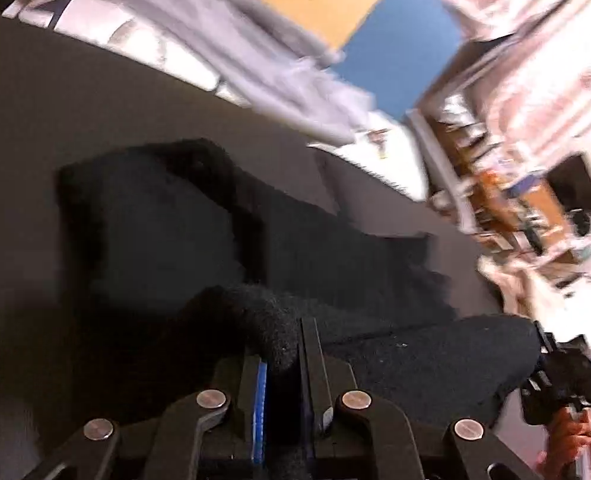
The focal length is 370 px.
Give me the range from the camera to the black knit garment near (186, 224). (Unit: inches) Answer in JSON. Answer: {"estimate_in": 9.7}
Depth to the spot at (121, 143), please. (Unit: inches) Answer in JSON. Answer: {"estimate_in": 10.7}
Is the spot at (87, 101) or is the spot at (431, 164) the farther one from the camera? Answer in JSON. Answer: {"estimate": "spot at (431, 164)"}
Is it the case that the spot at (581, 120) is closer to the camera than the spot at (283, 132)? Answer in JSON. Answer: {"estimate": false}
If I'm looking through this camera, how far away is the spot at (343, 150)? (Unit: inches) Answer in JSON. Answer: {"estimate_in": 31.0}
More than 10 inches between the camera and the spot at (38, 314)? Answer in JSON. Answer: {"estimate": false}
